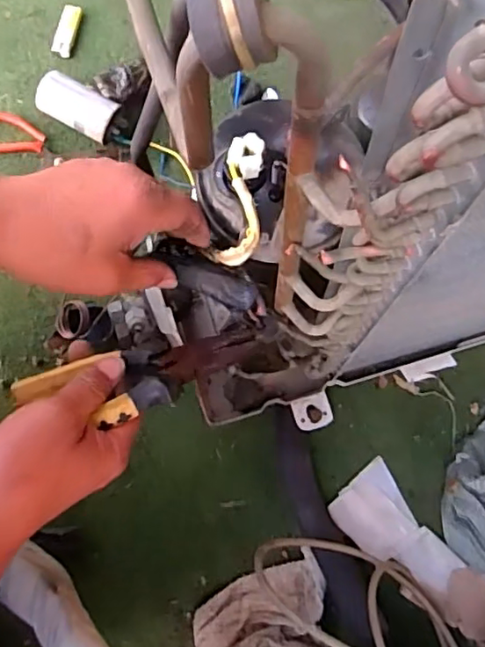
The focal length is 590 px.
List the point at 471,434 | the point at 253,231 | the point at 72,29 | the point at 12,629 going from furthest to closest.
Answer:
the point at 72,29
the point at 471,434
the point at 12,629
the point at 253,231

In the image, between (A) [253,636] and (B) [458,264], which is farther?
(A) [253,636]

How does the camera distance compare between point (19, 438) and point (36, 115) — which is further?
point (36, 115)

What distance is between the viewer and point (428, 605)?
589mm

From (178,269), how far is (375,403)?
33.2cm

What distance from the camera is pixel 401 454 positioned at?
648 mm

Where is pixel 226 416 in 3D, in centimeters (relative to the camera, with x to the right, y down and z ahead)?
(-1.7, 9.7, 62.2)

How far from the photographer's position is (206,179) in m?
0.399

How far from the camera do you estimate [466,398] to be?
0.663 m

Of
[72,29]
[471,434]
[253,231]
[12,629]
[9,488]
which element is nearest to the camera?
[9,488]

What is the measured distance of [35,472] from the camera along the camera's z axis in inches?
13.30

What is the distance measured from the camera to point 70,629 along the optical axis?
0.359 m

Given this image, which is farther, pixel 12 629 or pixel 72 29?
pixel 72 29

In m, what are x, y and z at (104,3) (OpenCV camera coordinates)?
(-0.186, -0.429, 0.770)

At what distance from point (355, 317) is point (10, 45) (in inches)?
24.18

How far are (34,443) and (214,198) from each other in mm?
193

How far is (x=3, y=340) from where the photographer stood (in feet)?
2.150

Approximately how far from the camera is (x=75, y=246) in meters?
0.353

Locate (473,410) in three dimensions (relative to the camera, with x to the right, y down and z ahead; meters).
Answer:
(0.253, 0.096, 0.656)

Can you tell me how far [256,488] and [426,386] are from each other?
22.2 centimetres

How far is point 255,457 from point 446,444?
0.208 m

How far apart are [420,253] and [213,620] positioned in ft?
1.486

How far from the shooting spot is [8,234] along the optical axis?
0.343m
